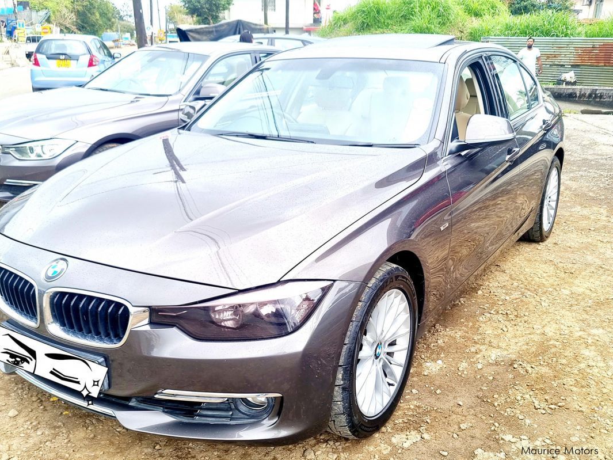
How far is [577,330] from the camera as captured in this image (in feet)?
11.4

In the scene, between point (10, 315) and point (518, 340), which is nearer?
point (10, 315)

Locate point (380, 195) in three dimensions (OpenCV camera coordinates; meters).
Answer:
(0.31, -0.15, 2.46)

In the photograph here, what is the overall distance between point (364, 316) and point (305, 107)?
1562mm

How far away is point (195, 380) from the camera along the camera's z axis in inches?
75.5

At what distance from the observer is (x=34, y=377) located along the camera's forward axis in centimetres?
223

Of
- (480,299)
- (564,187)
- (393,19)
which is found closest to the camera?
(480,299)

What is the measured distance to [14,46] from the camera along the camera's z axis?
1766 inches

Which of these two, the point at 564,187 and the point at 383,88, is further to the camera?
the point at 564,187

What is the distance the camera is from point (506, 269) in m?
4.38

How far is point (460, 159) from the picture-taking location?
9.87 feet

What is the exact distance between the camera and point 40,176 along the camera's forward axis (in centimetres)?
469

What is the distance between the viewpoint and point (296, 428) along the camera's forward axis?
2.02 m

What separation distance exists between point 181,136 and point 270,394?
1.92 meters

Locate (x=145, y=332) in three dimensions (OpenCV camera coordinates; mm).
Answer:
(-525, 335, 1910)

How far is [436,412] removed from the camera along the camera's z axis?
267 centimetres

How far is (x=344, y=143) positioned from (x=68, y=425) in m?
1.83

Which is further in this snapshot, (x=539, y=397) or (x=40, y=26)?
(x=40, y=26)

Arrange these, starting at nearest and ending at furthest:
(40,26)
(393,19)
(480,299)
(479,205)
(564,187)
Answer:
(479,205) < (480,299) < (564,187) < (393,19) < (40,26)

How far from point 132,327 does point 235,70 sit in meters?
4.86

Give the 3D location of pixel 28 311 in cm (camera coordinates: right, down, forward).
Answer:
(-102, 30, 213)

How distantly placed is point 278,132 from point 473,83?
1.33 metres

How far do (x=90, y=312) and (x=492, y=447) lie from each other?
66.8 inches
